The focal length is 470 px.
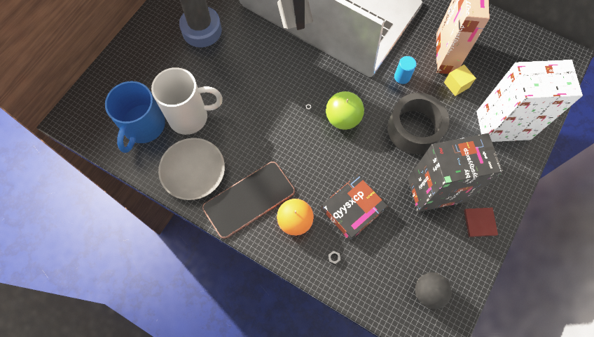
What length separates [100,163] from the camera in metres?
0.86

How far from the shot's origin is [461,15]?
801 millimetres

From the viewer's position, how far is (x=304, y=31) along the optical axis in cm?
91.6

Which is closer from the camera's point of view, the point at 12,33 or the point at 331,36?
the point at 12,33

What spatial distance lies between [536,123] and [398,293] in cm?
37.7

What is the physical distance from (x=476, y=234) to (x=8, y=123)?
181.9 cm

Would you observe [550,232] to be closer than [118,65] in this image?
No

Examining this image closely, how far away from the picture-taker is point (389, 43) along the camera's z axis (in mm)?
942

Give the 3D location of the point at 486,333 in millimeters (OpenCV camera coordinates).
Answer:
(484, 419, 1207)

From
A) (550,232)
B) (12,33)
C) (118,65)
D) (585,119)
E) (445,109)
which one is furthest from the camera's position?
(585,119)

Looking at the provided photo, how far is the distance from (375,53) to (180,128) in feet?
1.23

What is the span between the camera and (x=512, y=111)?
766mm

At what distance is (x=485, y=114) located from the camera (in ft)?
2.84

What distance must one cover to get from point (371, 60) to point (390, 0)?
0.669 ft

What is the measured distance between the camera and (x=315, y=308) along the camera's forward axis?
1639 millimetres

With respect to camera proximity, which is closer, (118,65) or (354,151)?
(354,151)

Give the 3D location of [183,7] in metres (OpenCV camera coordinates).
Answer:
(-0.207, -0.294, 0.865)

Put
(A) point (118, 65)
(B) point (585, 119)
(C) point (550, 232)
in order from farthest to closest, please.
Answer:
1. (B) point (585, 119)
2. (C) point (550, 232)
3. (A) point (118, 65)

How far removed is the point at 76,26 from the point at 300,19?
1.755 feet

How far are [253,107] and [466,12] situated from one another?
40.7cm

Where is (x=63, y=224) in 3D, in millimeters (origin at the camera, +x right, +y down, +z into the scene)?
(-857, 204, 1734)

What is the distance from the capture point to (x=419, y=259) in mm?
806

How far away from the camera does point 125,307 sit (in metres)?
1.64
